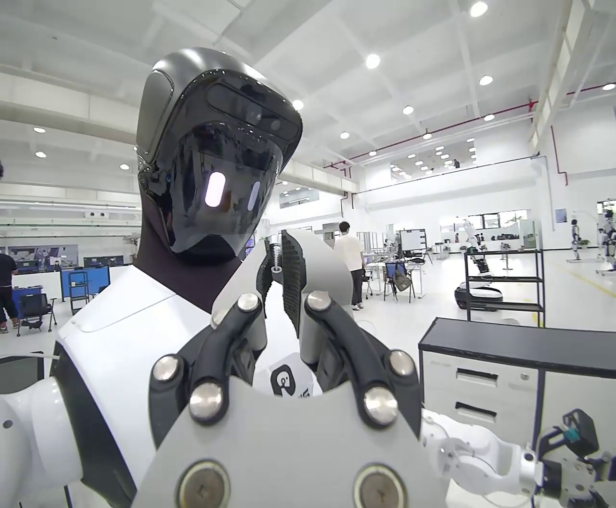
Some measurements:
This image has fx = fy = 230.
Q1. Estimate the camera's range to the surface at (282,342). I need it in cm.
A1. 26.4 centimeters

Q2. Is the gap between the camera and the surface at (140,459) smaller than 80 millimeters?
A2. No

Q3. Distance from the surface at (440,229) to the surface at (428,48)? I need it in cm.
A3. 389.9 centimeters

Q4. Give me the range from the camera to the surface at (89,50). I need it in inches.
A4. 114.0 inches

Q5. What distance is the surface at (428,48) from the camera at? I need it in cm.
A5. 340.0 centimeters

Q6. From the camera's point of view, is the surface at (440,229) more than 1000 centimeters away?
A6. No

